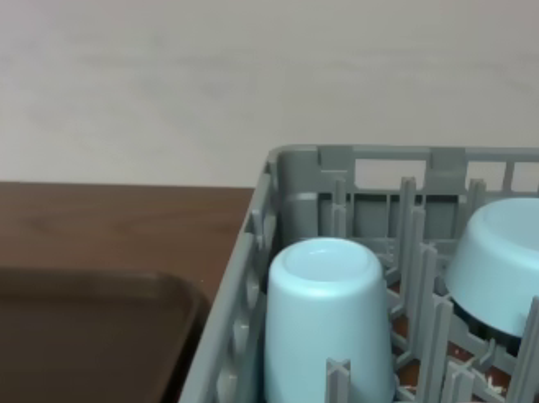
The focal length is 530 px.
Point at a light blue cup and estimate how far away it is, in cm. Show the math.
Location: (328, 313)
Edge pixels: (266, 335), (389, 335)
Apparent size = 389 - 266 = 123 px
Physical size ≈ 6.3 cm
Distance from the camera = focal length × physical size / apparent size = 530 × 6.3 / 123 = 27.1 cm
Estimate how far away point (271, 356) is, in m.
0.277
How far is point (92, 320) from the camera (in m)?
0.397
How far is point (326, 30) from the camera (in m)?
0.531
